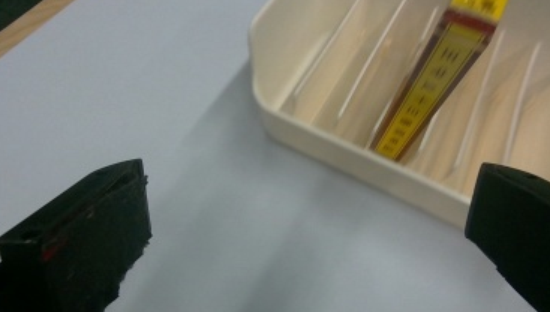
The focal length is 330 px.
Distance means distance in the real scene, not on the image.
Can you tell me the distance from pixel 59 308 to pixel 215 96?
9.54 inches

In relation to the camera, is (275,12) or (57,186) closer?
(275,12)

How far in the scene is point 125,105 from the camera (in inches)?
11.15

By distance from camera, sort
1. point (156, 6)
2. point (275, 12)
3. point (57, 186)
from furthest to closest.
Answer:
point (156, 6)
point (57, 186)
point (275, 12)

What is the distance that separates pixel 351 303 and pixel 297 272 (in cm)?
3.9

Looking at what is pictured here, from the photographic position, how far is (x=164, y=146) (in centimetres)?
26.3

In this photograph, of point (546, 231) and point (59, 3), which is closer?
point (546, 231)

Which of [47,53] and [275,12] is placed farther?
[47,53]

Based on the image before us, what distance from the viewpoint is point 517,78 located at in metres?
0.25

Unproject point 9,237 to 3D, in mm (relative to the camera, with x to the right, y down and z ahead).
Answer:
(-45, 14, 54)

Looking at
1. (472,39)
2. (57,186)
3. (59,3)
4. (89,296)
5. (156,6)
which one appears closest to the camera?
(89,296)

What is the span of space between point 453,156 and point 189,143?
20.7 cm

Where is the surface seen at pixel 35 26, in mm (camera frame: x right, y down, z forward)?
(-262, -142, 358)

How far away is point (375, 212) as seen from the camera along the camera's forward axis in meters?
0.23

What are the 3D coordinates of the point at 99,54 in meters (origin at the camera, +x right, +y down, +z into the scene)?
(-0.168, -0.097, 0.313)

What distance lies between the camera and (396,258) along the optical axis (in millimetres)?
218

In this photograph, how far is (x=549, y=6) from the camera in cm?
20.8

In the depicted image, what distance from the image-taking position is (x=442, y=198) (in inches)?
7.61

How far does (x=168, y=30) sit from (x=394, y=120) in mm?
240

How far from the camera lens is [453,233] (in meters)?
0.23

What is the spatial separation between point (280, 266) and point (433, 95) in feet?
0.46

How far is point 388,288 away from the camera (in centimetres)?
20.9

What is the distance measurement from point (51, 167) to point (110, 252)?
0.763 feet
